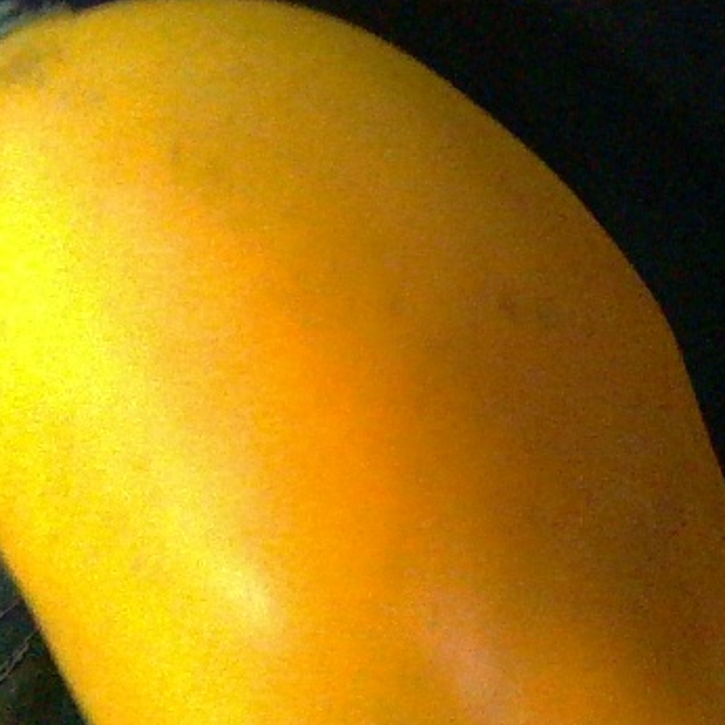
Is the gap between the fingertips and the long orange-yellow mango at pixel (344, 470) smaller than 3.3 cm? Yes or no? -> No
